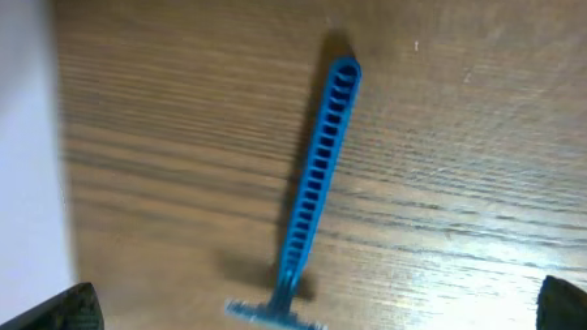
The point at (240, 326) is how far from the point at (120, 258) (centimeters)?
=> approximately 6 cm
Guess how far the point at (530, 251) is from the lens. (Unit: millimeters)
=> approximately 167 mm
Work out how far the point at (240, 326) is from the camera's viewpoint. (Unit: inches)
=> approximately 8 in
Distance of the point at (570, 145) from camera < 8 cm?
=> no
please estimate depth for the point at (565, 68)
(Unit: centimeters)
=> approximately 14 cm
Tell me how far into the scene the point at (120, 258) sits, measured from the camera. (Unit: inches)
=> approximately 8 in
